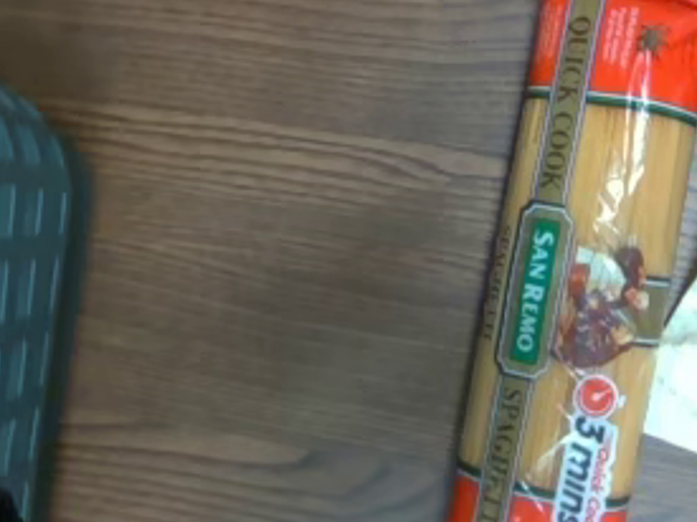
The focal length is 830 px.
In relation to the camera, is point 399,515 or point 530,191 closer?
point 530,191

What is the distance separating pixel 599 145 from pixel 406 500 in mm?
202

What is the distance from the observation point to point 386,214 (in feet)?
1.37

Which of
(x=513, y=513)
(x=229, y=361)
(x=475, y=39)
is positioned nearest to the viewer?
(x=513, y=513)

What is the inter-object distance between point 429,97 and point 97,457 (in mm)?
260

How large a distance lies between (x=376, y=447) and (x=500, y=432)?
7.5 cm

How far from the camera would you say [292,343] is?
432 mm

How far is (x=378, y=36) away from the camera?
1.364 ft

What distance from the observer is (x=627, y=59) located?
35.1 centimetres

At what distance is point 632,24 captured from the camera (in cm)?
35.1

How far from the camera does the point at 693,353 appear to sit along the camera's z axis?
37.2cm

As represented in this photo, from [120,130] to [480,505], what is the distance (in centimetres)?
26.6

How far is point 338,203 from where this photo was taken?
1.390 ft

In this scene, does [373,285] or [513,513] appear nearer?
[513,513]

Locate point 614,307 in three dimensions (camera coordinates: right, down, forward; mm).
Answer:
(120, 21, 359)

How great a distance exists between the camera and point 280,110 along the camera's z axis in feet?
1.41

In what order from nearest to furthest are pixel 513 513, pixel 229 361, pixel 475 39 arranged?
pixel 513 513 < pixel 475 39 < pixel 229 361

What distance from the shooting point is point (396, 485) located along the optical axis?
42.2 cm

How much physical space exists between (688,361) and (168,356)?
0.26 m

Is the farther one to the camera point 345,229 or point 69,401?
point 69,401

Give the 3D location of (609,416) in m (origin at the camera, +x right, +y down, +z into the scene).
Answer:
(0.118, 0.070, 0.360)

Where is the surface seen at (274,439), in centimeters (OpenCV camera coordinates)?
(-3.7, 9.2, 43.6)

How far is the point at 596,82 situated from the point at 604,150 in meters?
0.03
